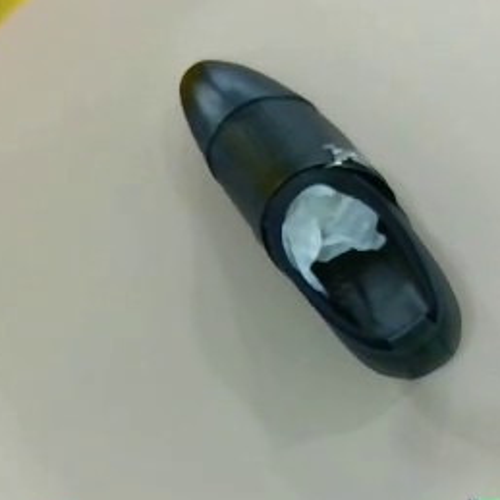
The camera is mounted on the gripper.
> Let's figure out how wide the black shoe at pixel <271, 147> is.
7.8 cm
